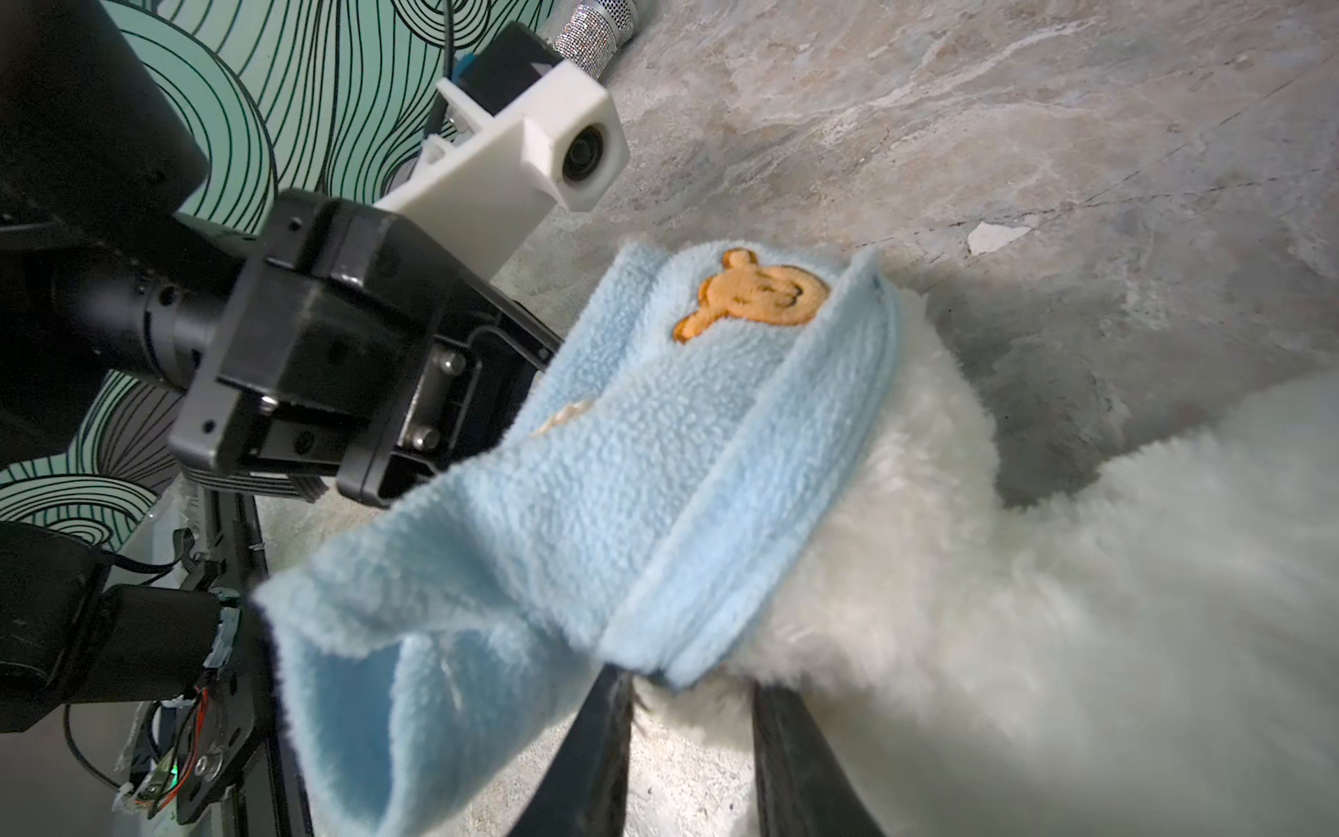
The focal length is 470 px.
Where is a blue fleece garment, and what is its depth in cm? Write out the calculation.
Position in the image: (611, 542)
Edges: (311, 792), (875, 265)
Apparent size = sqrt((875 - 311)^2 + (792 - 265)^2) = 772 px
Actual size ≈ 12.2 cm
Depth = focal length * actual size / apparent size = 470 * 12.2 / 772 = 7.4 cm
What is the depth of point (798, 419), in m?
0.077
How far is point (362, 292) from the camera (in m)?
0.109
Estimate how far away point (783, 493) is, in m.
0.075
